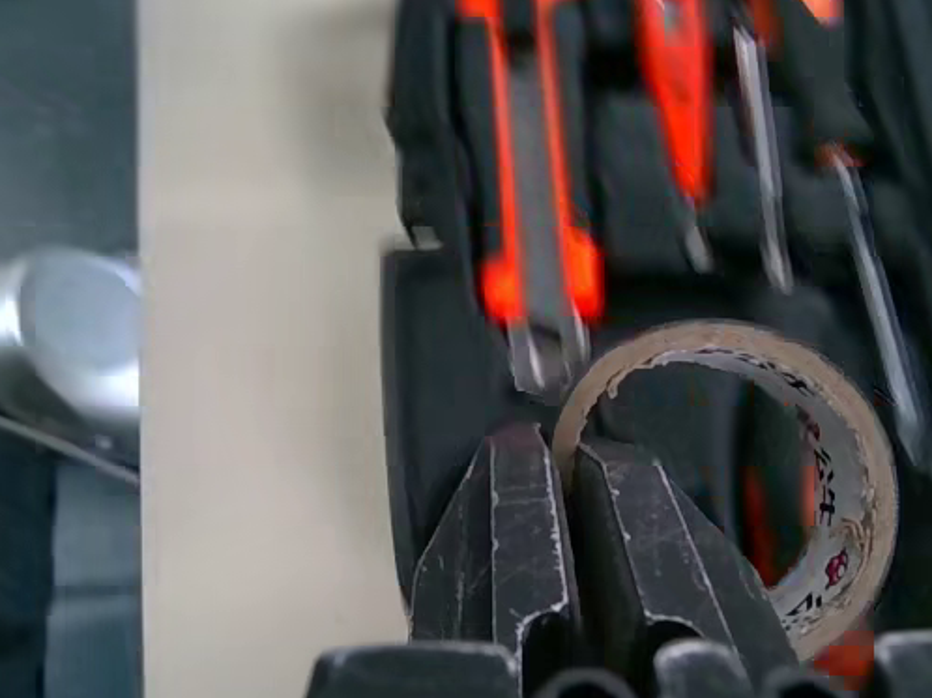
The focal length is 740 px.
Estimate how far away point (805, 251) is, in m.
0.192
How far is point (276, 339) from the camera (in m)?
0.201
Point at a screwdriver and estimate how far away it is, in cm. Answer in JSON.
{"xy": [521, 38], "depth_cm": 21.0}
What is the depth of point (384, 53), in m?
0.234
